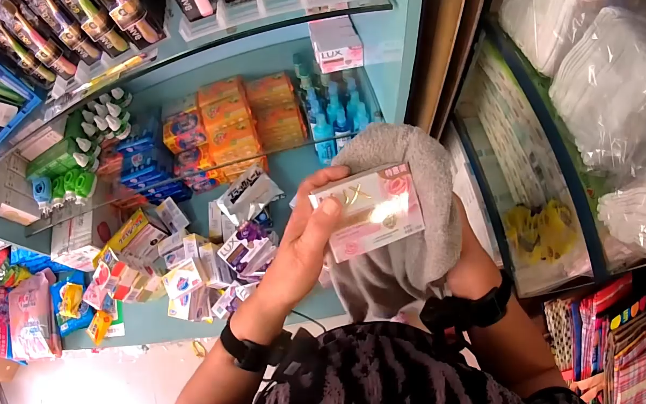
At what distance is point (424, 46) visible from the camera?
457 mm

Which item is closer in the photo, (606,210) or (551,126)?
(606,210)

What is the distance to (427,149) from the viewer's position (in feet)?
0.894

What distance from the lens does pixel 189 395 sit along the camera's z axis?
1.009 ft

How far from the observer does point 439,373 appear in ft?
0.736

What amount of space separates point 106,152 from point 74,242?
0.889 ft

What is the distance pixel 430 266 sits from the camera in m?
0.278

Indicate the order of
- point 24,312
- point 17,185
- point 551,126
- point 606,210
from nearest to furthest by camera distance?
point 606,210, point 551,126, point 17,185, point 24,312

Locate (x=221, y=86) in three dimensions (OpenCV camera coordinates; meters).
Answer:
(-0.255, -0.302, 0.787)

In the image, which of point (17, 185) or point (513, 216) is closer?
point (513, 216)

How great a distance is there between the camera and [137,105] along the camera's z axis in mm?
760

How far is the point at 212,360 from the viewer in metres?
0.314

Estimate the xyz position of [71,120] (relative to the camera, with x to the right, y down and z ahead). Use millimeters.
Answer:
(-622, -232, 638)

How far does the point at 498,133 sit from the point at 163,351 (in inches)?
63.67

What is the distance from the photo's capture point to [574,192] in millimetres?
301

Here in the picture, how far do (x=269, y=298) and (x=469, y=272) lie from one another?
0.198 meters

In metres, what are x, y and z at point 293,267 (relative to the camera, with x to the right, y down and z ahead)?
(-0.026, 0.057, 0.284)

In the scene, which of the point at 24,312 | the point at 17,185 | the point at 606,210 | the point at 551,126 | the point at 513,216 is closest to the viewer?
the point at 606,210

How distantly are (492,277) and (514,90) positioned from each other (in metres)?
0.288

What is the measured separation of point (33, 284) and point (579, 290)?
6.384 feet

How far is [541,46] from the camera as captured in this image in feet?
1.023

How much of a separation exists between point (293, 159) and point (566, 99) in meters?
0.723
